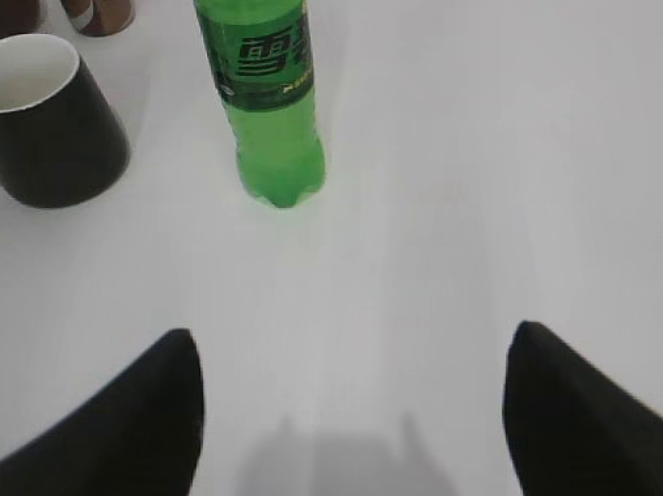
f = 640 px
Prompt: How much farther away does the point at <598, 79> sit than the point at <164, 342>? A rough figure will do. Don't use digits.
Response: thirty-eight centimetres

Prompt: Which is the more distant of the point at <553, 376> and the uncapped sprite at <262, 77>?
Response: the uncapped sprite at <262, 77>

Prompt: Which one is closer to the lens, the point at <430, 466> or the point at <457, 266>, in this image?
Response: the point at <430, 466>

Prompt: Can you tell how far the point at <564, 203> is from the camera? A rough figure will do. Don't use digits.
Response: forty-two centimetres

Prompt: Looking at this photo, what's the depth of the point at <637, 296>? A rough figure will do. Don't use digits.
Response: thirty-eight centimetres

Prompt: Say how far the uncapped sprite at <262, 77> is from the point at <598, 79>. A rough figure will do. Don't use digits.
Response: twenty-eight centimetres

